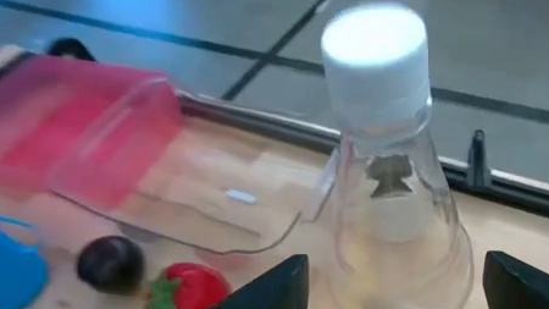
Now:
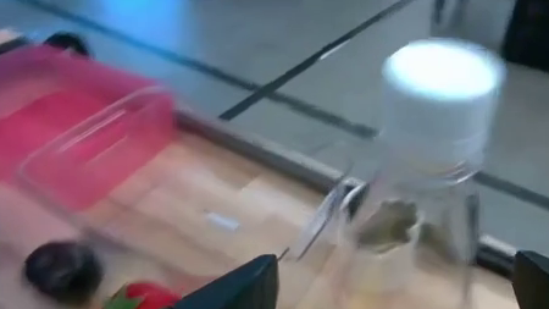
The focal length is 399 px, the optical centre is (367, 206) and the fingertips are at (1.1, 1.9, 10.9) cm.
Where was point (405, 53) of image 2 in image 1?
[337, 26]
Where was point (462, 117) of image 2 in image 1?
[389, 80]
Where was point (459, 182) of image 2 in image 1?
[418, 132]
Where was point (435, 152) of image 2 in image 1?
[381, 113]
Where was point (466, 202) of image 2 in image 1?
[429, 151]
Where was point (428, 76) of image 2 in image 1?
[358, 46]
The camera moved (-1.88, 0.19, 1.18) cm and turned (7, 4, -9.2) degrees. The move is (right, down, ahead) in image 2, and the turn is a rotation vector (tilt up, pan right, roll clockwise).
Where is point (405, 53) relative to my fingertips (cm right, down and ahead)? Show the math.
In image 1: (337, 26)
Lens distortion: small
Without the rotation = (337, 26) rotated by (-7, -4, 9.2) degrees = (335, 76)
Parallax in x = 335 - 405 = -70 px
Pixels from centre = 335 - 367 = -32 px
Depth = (focal length * move right - pixels from centre * move ahead) / parallax = (399 * (-1.88) - (-32) * 1.18) / (-70) = (-750.12 - (-37.76)) / (-70) = -712.36 / (-70) = 10.2 cm
Right of the camera = (x - centre x) * depth / focal length = (405 - 367) * 10.2 / 399 = 1.0 cm
Down from the camera = (y - centre y) * depth / focal length = (53 - 206) * 10.2 / 399 = -3.9 cm
Offset = (right, down, depth) - fingertips = (1.0, -3.9, 10.2) - (1.1, 1.9, 10.9) = (-0.1, -5.8, -0.7) cm
Between the fingers? no
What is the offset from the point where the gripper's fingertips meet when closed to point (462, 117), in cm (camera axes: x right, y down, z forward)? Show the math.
In image 1: (389, 80)
Lens distortion: small
Without the rotation = (389, 80) rotated by (-7, -4, 9.2) degrees = (376, 135)
Parallax in x = 376 - 462 = -86 px
Pixels from centre = 376 - 367 = 9 px
Depth = (focal length * move right - pixels from centre * move ahead) / parallax = (399 * (-1.88) - 9 * 1.18) / (-86) = (-750.12 - 10.62) / (-86) = -760.74 / (-86) = 8.8 cm
Right of the camera = (x - centre x) * depth / focal length = (462 - 367) * 8.8 / 399 = 2.1 cm
Down from the camera = (y - centre y) * depth / focal length = (117 - 206) * 8.8 / 399 = -2.0 cm
Offset = (right, down, depth) - fingertips = (2.1, -2.0, 8.8) - (1.1, 1.9, 10.9) = (1.0, -3.9, -2.1) cm
Between the fingers? no
